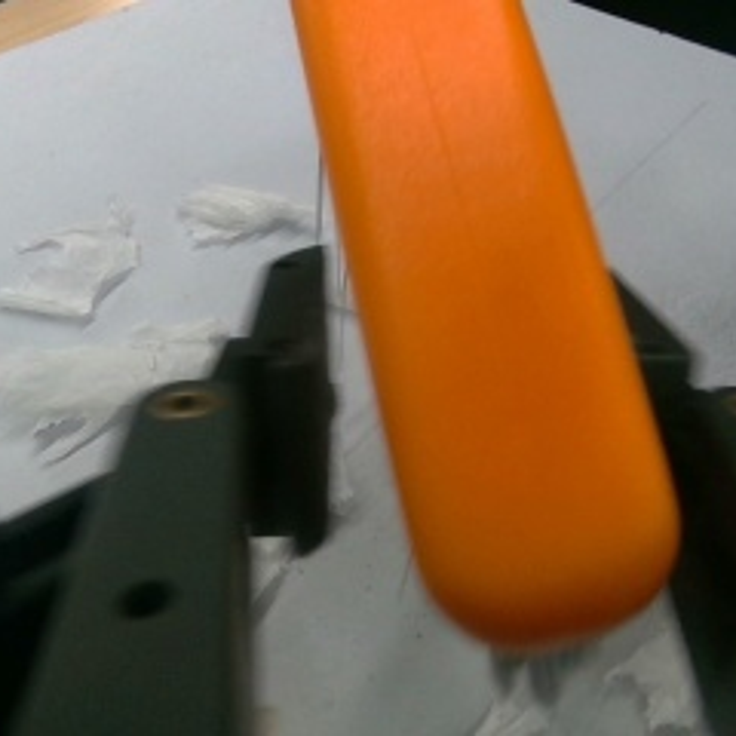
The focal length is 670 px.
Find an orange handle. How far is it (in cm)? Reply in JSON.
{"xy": [532, 470], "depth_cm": 6.8}
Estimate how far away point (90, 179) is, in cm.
27.7
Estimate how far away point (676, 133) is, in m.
0.319
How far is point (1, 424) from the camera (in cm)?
19.8
